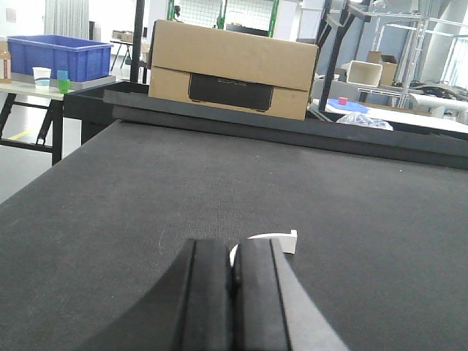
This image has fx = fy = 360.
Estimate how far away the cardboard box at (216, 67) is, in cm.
103.1
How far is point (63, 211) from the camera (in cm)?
51.7
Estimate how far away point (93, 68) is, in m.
1.75
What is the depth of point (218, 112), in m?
1.04
